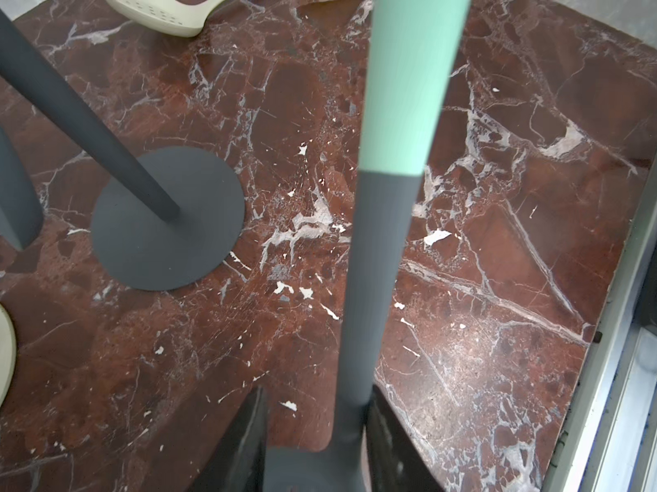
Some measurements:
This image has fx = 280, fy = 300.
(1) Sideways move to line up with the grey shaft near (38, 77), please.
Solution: About 130 millimeters to the left.
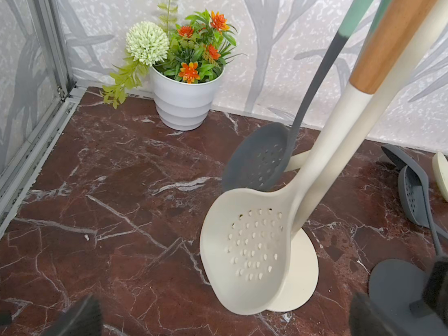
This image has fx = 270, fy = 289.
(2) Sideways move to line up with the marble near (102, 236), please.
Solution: About 167 millimeters to the left.
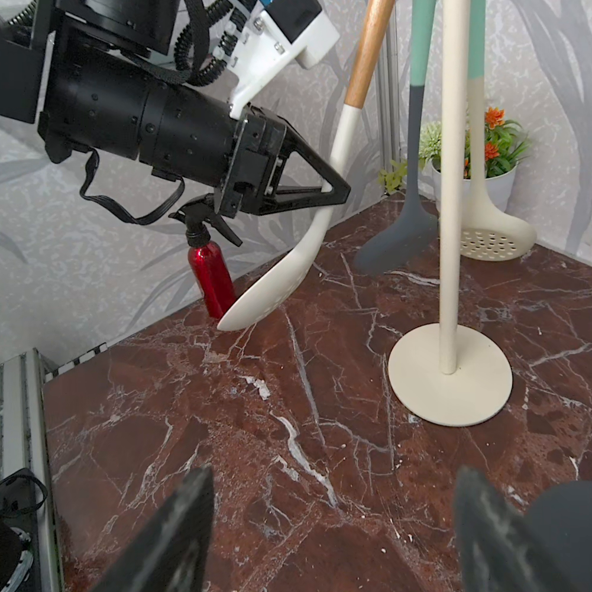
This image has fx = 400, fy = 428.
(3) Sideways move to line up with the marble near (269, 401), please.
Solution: About 75 millimeters to the left.
